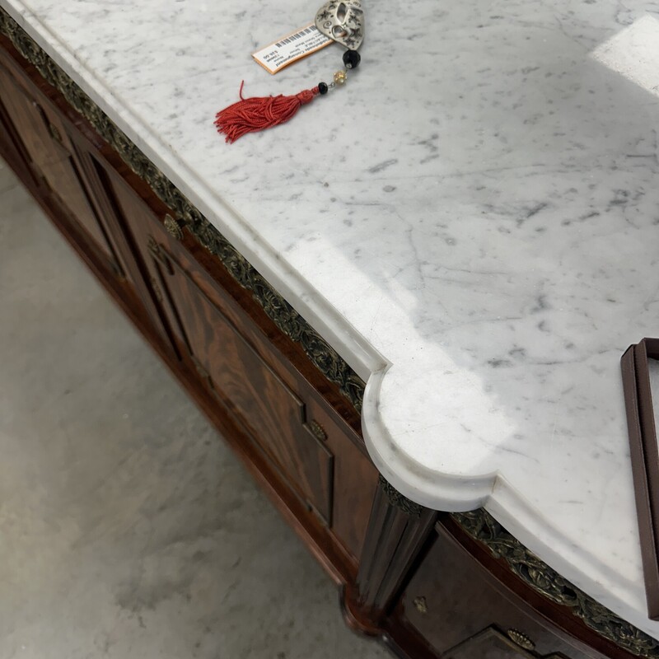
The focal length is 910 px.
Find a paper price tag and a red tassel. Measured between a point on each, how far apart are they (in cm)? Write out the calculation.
Paper price tag: at (291, 49), depth ≈ 70.4 cm
Red tassel: at (259, 113), depth ≈ 66.6 cm
Difference in the image plane ≈ 6.2 cm
Depth difference = 70.4 − 66.6 = 3.8 cm
Straight-line distance = √(difference in the image plane² + depth difference²) = √(6.2² + 3.8²) = 7.3 cm
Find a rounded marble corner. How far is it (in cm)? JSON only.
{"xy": [411, 468], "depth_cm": 55.5}
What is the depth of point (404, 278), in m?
0.607
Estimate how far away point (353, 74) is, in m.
0.695
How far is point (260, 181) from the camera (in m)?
0.647
